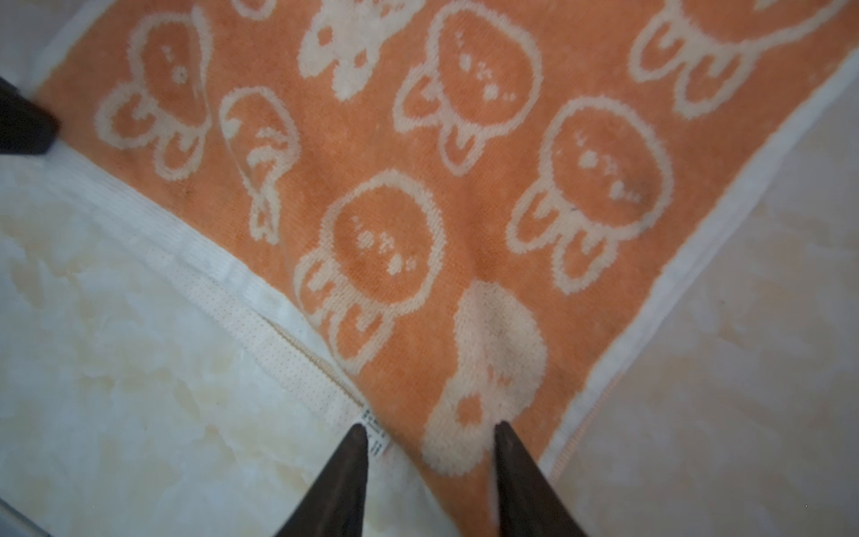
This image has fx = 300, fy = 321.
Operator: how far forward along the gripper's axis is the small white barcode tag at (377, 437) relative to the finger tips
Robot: 0.016 m.
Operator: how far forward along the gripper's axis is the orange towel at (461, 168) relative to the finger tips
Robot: 0.056 m.
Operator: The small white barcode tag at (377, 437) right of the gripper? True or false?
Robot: False.
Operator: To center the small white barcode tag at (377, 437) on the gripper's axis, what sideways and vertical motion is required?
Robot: 0.018 m left, 0.021 m down.
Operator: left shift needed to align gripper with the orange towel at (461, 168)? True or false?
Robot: False.
